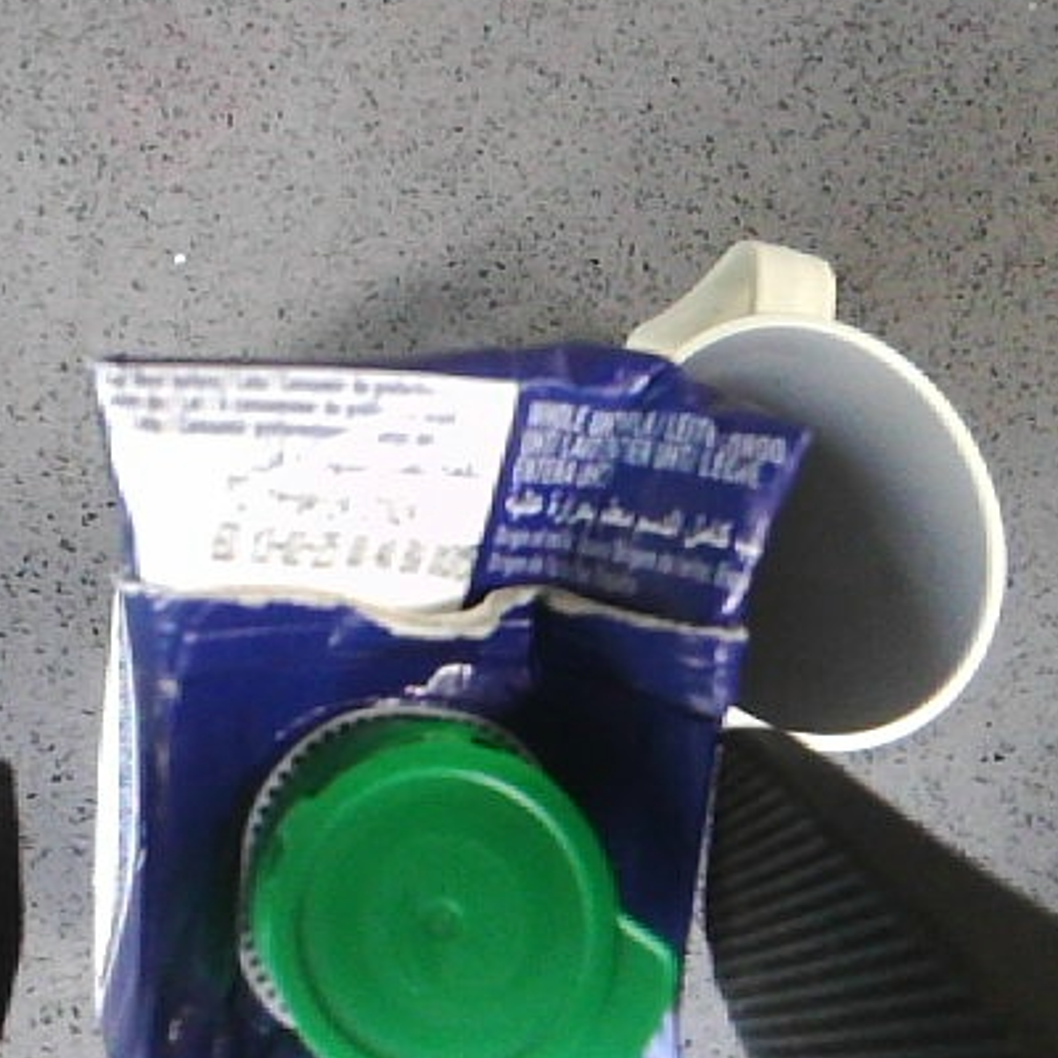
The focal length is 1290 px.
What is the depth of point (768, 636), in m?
0.31
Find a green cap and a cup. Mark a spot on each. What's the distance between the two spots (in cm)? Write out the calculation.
Green cap: pixel (448, 950), depth ≈ 10.9 cm
Cup: pixel (879, 591), depth ≈ 27.8 cm
Gap across the image ≈ 10.0 cm
Depth gap = 27.8 − 10.9 = 16.9 cm
Total distance = √(gap across the image² + depth gap²) = √(10.0² + 16.9²) = 19.6 cm
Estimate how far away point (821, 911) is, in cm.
9.4
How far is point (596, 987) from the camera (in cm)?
11.1
